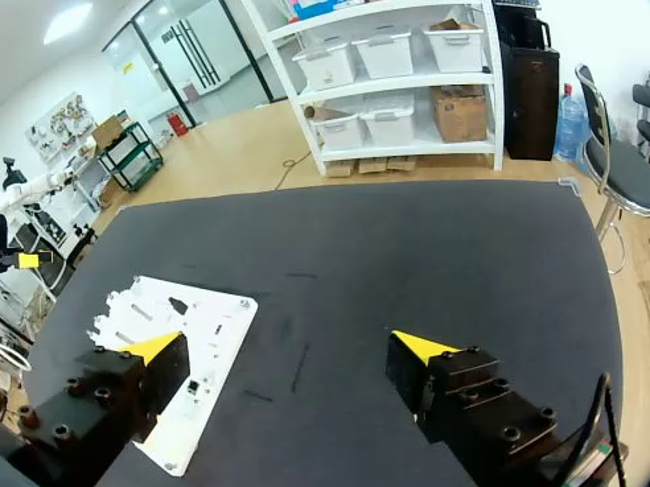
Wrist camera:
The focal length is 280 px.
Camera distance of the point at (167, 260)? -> 0.476 m.
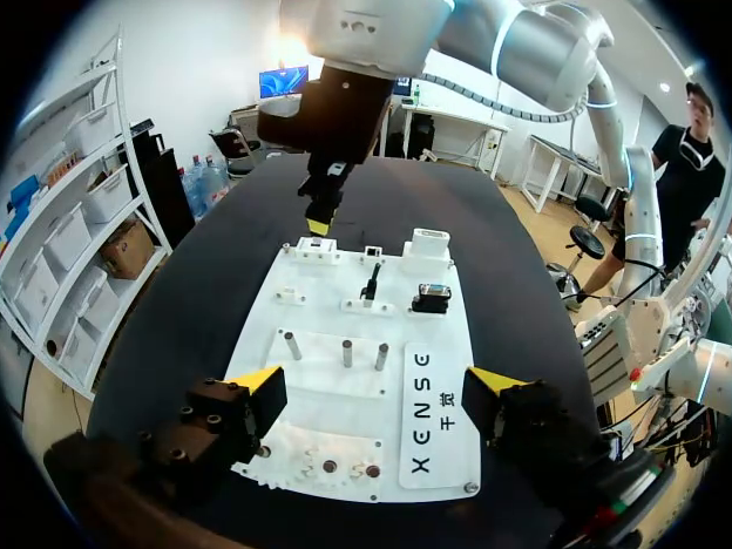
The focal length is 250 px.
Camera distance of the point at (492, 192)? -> 0.583 m.
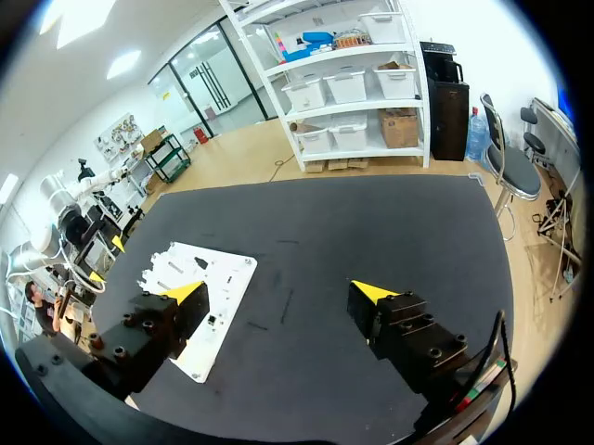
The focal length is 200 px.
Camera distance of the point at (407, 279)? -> 0.230 m.
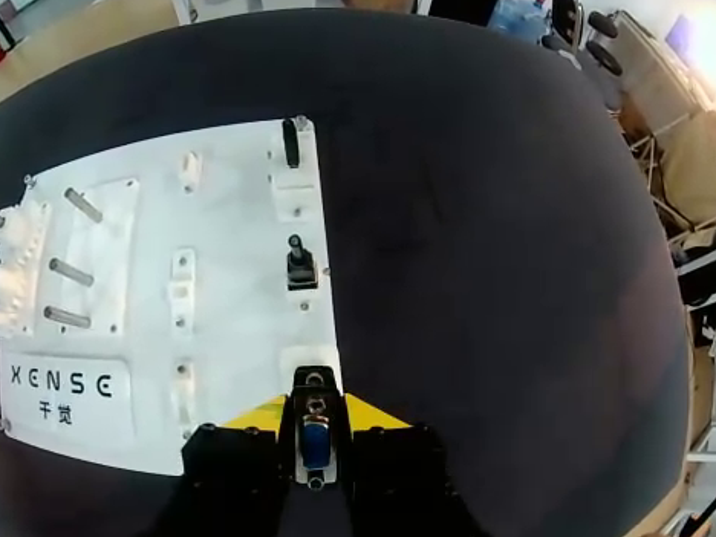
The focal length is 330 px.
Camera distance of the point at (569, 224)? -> 0.248 m.
